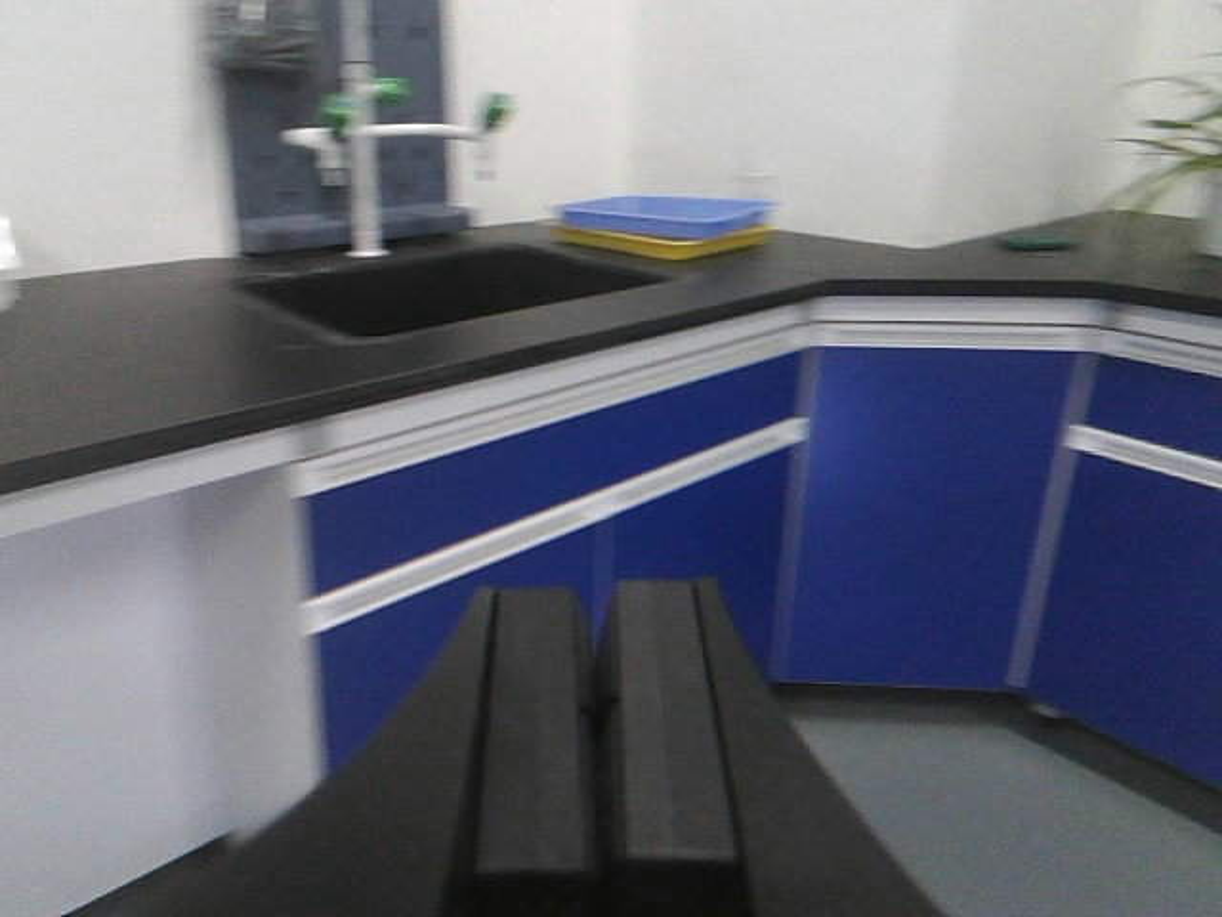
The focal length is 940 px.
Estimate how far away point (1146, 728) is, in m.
1.405
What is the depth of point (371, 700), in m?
1.014
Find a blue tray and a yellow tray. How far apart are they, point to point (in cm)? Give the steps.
Blue tray: at (739, 214), depth ~ 145.8 cm
Yellow tray: at (676, 249), depth ~ 142.8 cm
Gap across the image ~ 11.6 cm
Depth gap = 145.8 - 142.8 = 3.0 cm
Straight-line distance = sqrt(gap across the image**2 + depth gap**2) = sqrt(11.6**2 + 3.0**2) = 12.0 cm
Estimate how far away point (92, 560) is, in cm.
112.9
